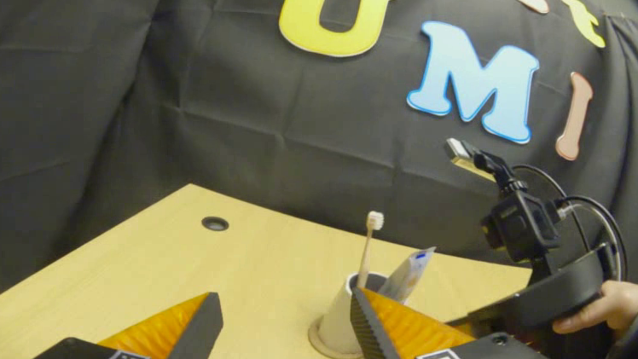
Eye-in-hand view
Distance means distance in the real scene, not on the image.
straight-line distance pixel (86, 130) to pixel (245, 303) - 31.6 inches
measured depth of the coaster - 12.1 inches
